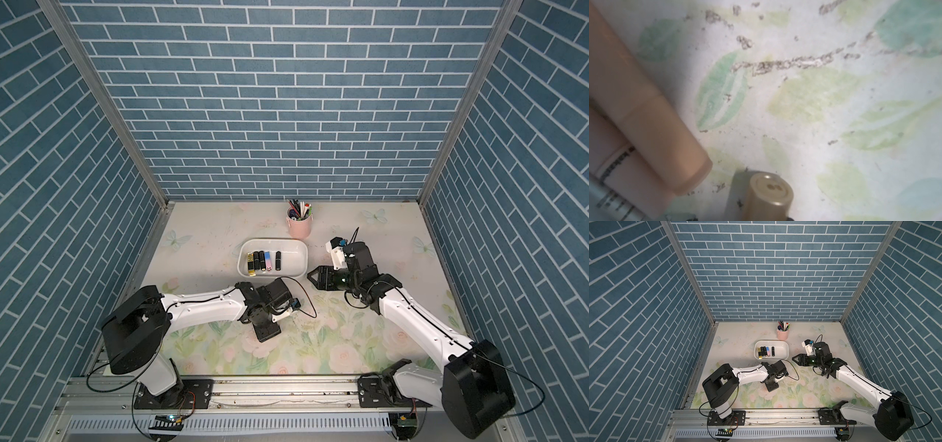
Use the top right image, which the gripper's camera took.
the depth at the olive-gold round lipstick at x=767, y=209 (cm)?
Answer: Maybe 7.1 centimeters.
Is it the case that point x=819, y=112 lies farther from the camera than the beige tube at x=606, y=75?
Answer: yes
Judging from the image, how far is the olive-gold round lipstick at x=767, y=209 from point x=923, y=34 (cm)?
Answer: The distance is about 9.0 centimeters.
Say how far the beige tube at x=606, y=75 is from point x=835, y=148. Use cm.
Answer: 9.9 centimeters
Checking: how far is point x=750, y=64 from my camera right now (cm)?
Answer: Approximately 7.3 centimeters.
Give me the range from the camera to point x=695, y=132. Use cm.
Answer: That's 7.6 centimeters.
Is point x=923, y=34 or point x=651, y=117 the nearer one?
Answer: Point x=651, y=117, by the look of it.
